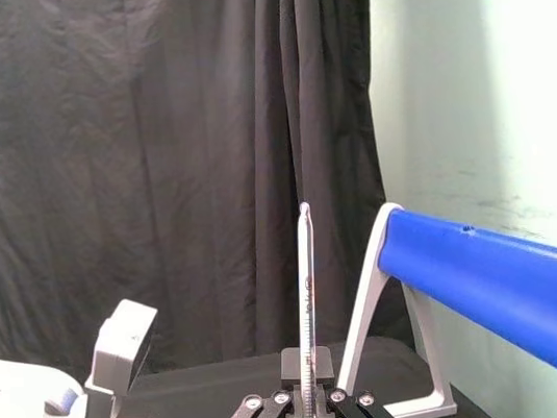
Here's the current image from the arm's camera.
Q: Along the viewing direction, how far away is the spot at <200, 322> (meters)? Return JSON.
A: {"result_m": 1.21}
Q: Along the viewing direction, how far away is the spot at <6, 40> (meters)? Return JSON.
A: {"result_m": 1.23}
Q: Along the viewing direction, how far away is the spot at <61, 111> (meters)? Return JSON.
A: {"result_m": 1.22}
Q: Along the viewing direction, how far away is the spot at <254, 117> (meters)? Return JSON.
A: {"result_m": 1.05}
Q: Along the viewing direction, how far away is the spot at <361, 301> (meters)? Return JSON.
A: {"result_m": 0.47}
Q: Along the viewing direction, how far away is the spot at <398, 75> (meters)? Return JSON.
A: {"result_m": 1.16}
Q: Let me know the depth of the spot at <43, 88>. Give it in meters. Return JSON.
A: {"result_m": 1.22}
